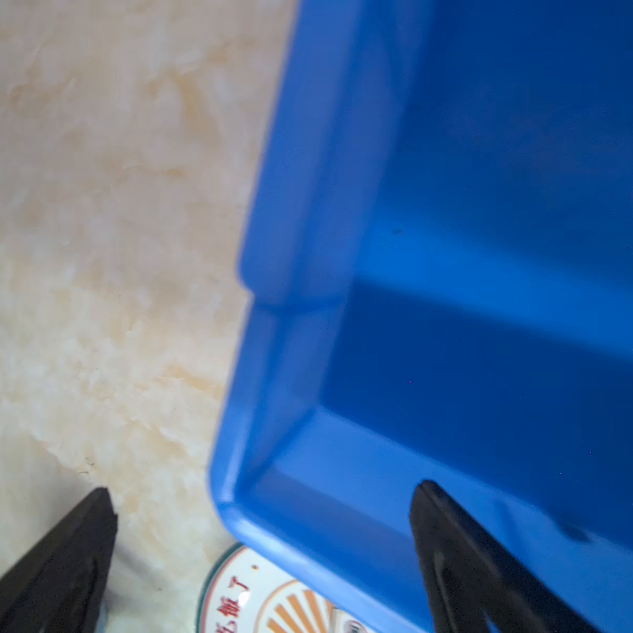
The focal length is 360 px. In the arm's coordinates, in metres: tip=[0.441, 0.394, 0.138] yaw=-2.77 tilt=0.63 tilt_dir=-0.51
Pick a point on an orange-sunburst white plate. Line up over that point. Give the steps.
Orange-sunburst white plate: at (253, 598)
Where the gripper would land: (347, 400)
Error right in the image ≈ -0.064 m
Error up in the image ≈ -0.132 m
Image right, in the arm's axes = (cos(yaw), sin(yaw)) = (cos(-2.77), sin(-2.77)) = (-0.932, -0.363)
Image up, in the arm's axes = (-sin(yaw), cos(yaw)) = (0.363, -0.932)
Move = error right * image right + error up * image up = -0.064 * (-0.932, -0.363) + (-0.132) * (0.363, -0.932) = (0.012, 0.146) m
Target = tip + move = (0.441, 0.394) + (0.012, 0.146) = (0.453, 0.540) m
Length of the move = sqrt(0.012^2 + 0.146^2) = 0.146 m
Already lined up (within 0.02 m)? 0.146 >= 0.02, so no
